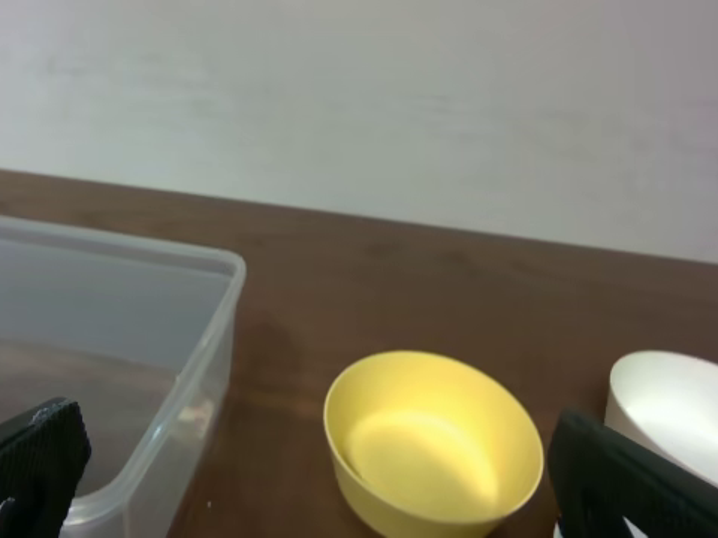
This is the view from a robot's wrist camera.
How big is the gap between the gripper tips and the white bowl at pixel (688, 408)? approx. 36.4 cm
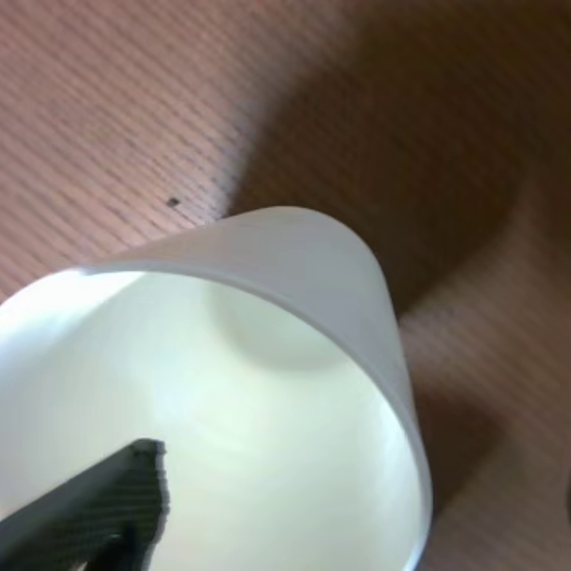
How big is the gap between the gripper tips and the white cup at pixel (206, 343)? approx. 7.0 cm
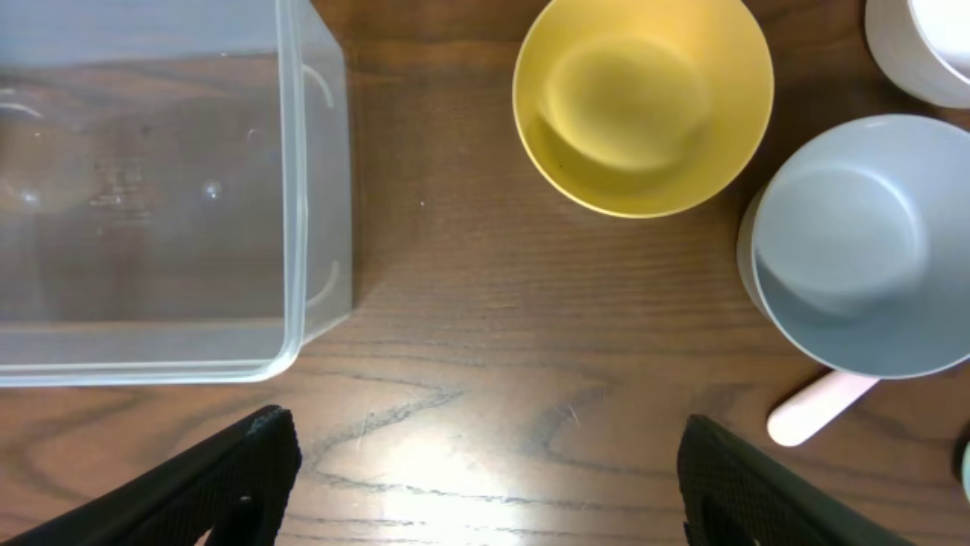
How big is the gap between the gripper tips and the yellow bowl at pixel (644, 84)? approx. 23.9 cm
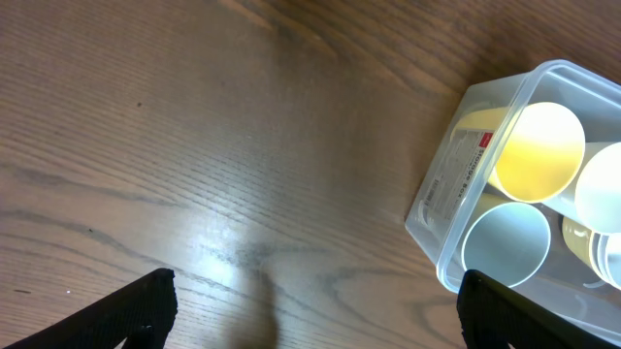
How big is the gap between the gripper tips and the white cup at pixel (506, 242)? approx. 25.6 cm
